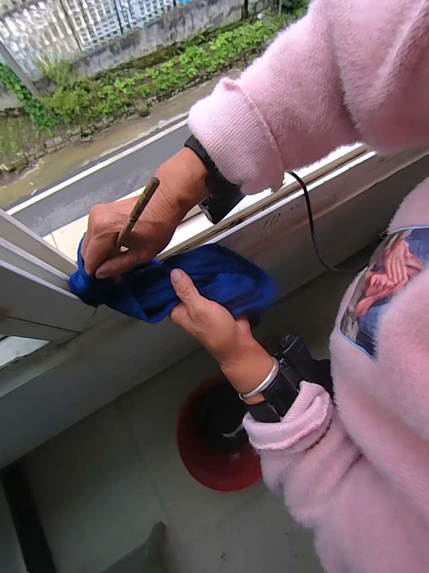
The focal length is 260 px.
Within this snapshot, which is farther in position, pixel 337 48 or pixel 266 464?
pixel 266 464

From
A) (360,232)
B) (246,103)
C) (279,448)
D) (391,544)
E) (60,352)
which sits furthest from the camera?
(360,232)

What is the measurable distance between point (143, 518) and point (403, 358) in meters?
1.188

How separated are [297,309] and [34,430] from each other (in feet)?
3.581

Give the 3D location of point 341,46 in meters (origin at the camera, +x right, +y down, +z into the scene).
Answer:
(0.090, -0.171, 0.184)

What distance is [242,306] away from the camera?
0.955ft

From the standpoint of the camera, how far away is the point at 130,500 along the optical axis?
3.300 feet

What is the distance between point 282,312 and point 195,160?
3.240 feet

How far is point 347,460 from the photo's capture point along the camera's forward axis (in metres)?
0.256

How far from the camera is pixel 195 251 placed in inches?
11.77

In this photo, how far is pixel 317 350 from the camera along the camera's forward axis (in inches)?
43.69

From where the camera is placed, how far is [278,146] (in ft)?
0.782

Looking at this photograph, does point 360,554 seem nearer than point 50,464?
Yes

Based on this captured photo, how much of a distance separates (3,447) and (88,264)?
3.100 feet

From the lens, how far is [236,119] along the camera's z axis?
8.82 inches

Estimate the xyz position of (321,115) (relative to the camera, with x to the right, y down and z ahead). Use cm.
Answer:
(9.0, -14.3, 21.7)

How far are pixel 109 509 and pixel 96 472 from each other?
154 mm

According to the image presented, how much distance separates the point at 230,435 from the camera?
0.981 metres

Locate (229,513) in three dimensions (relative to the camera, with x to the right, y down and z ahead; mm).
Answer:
(60, 907, 1035)

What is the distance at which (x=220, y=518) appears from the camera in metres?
1.019

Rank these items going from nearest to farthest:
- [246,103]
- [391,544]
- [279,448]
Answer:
[391,544]
[246,103]
[279,448]

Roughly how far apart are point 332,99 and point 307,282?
0.981 meters

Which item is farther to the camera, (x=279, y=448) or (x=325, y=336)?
(x=325, y=336)
